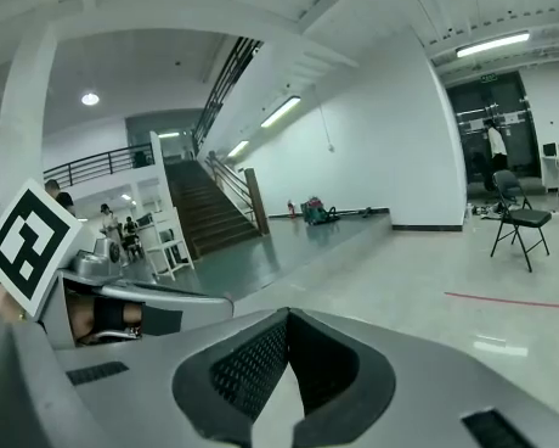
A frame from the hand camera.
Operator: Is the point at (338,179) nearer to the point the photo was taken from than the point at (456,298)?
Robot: No.
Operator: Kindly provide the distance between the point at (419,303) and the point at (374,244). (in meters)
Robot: 1.31m.
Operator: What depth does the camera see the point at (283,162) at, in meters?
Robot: 4.26m.
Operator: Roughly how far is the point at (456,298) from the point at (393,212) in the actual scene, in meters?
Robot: 1.84m.
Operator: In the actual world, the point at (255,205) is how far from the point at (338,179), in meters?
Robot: 1.57m.
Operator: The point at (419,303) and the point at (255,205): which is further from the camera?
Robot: The point at (255,205).
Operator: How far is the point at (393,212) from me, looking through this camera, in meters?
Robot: 2.51m.
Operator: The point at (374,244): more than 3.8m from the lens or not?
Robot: No.
